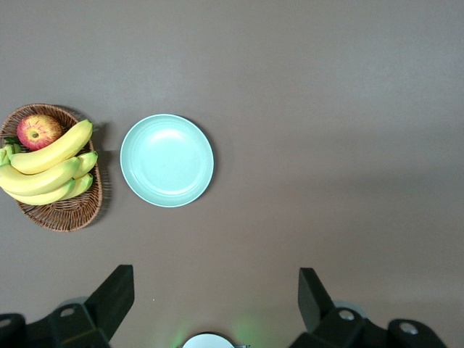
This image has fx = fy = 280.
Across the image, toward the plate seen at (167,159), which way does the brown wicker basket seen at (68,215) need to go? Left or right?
right
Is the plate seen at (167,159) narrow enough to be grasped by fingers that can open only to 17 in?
yes
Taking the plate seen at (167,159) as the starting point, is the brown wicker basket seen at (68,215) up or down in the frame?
down
